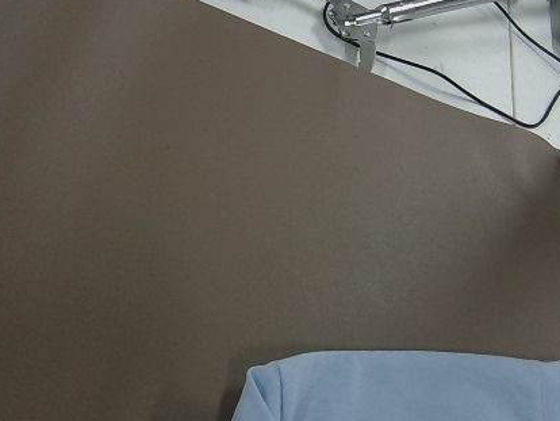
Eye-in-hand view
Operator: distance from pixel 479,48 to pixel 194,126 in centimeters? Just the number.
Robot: 42.1
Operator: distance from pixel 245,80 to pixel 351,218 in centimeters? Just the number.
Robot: 10.2
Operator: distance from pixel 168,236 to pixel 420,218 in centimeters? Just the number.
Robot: 14.3
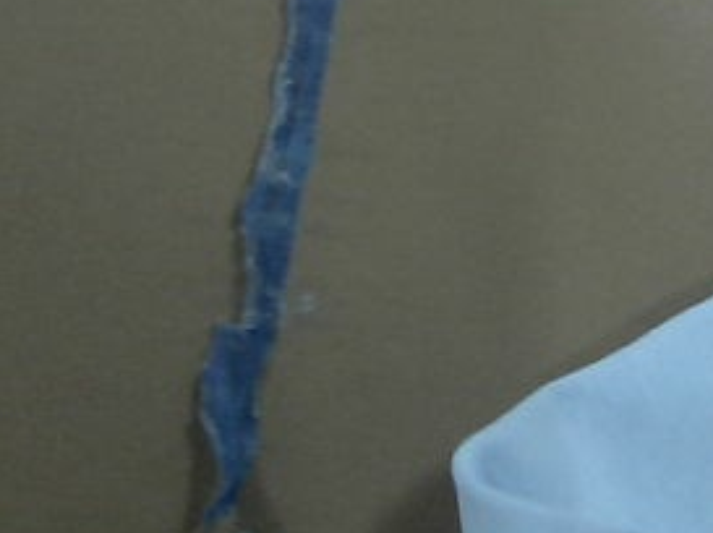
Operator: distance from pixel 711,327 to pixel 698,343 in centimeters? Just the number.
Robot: 0.3
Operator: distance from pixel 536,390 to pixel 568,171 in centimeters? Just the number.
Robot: 3.6
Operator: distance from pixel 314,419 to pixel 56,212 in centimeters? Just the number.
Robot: 5.0
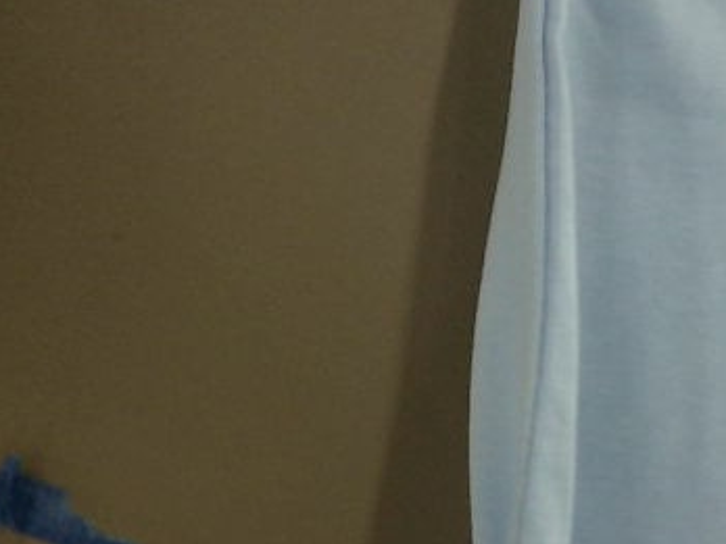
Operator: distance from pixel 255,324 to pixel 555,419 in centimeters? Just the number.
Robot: 6.1
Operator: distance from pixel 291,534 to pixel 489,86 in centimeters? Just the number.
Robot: 9.5
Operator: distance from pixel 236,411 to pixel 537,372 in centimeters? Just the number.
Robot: 5.8
